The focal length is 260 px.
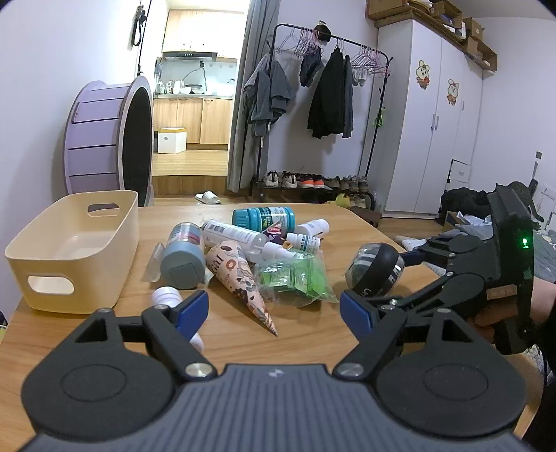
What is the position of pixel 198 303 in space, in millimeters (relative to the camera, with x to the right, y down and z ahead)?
(-40, 36, 127)

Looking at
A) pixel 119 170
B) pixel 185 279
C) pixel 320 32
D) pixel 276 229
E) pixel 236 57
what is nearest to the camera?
pixel 185 279

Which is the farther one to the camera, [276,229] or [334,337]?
[276,229]

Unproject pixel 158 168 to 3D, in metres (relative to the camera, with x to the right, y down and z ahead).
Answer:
(-1.093, -0.614, 2.210)

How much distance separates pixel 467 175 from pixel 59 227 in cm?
312.6

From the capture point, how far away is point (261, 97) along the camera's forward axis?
1.605 meters

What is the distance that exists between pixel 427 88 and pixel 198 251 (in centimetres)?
232.8

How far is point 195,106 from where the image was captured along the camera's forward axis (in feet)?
10.048

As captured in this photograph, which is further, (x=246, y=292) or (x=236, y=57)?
(x=236, y=57)

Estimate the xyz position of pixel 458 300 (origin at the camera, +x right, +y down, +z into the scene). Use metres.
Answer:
(0.151, 0.055, 0.169)

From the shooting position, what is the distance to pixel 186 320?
112mm

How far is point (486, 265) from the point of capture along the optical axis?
0.593 ft

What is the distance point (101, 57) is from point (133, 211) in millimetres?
1597

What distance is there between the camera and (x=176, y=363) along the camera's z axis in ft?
0.204

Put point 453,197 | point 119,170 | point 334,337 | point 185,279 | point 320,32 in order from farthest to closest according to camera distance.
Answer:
point 320,32 → point 453,197 → point 119,170 → point 185,279 → point 334,337

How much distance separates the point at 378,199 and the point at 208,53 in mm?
2978

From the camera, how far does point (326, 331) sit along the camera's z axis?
23.9cm

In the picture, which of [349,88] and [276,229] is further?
[349,88]

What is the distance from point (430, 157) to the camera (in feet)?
6.461

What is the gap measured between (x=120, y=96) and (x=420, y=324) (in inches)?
47.76

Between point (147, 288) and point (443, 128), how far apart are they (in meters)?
2.552

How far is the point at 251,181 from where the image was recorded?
206.0cm

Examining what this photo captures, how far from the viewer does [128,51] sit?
150.0 cm
